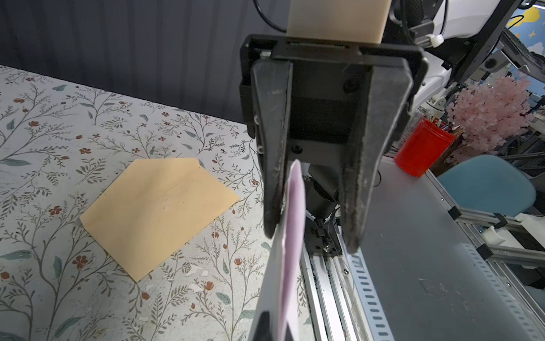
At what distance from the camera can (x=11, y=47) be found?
55.4cm

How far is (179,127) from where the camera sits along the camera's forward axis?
1.880 feet

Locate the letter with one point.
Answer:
(293, 210)

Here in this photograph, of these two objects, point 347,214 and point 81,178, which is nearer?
point 347,214

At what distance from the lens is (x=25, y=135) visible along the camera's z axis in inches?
16.38

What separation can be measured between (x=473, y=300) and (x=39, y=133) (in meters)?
0.883

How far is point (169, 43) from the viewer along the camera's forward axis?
1.894 feet

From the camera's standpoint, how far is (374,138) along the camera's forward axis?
11.2 centimetres

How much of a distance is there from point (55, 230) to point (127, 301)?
0.467 feet

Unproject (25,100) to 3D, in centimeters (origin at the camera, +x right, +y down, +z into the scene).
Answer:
(-47.6, -12.5, 47.4)

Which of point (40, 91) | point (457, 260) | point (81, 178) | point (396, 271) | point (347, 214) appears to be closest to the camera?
point (347, 214)

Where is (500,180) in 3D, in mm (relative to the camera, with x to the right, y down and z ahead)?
(1128, 50, 1204)

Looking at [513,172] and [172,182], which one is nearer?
[172,182]

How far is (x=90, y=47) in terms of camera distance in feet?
1.860

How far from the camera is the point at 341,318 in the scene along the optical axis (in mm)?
368

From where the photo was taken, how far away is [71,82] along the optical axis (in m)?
0.609

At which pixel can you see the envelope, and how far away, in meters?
(156,210), 0.392 meters

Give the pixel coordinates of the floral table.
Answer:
(18,158)

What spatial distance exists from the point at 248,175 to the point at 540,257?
2.698ft

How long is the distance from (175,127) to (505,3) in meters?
0.590
